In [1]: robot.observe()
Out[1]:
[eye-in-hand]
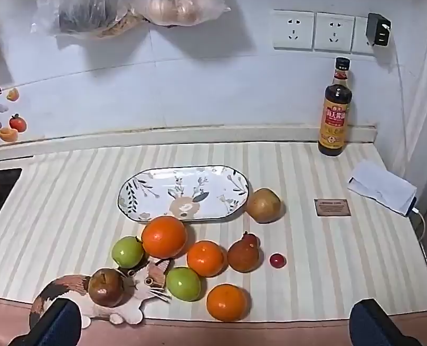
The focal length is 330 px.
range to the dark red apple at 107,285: 49.7 centimeters
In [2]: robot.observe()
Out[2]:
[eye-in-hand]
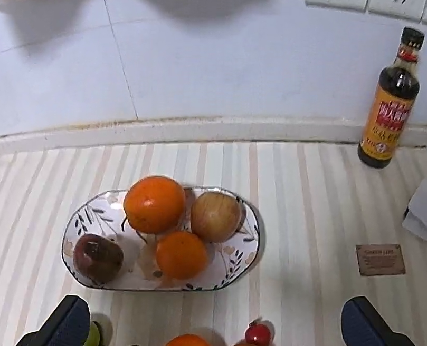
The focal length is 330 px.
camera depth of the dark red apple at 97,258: 36.9 centimeters
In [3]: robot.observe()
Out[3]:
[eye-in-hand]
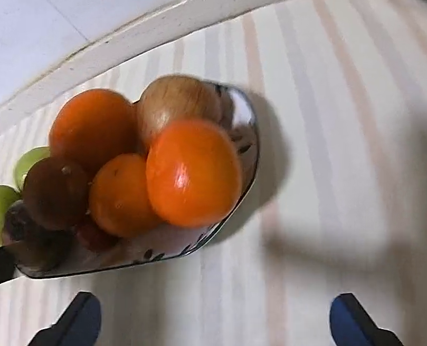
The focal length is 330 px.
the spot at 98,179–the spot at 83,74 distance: 26.4 centimeters
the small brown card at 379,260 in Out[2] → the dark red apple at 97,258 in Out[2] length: 38.0 centimeters
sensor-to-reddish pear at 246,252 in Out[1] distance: 54.1 centimeters
